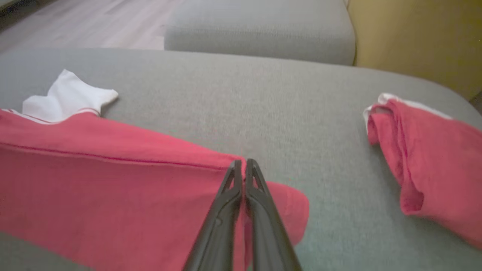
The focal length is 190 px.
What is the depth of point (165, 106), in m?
0.254
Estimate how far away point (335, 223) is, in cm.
17.4
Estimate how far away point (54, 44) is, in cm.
113.9
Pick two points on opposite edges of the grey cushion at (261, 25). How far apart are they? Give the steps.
Physical size ≈ 51.5 cm
Endpoints: (169, 17), (353, 33)
Size in pixels = √((353 − 169)² + (33 − 17)²) = 185 px
